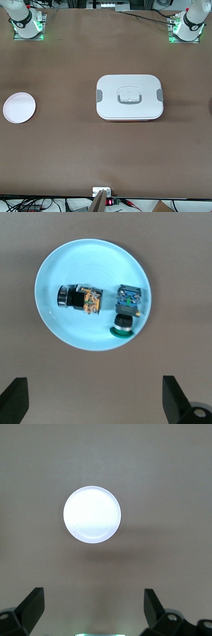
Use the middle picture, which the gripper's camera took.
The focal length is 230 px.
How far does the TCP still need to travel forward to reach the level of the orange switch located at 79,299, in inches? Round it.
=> That'd be 7 inches.
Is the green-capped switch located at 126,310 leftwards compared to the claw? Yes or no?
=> No
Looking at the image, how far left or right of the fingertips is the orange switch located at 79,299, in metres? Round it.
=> It comes to 0.04 metres to the left.
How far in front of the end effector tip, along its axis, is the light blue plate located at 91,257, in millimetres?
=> About 199 millimetres.
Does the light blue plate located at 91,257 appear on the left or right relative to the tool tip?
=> Left, no doubt.
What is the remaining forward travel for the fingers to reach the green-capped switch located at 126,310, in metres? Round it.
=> Approx. 0.18 metres.
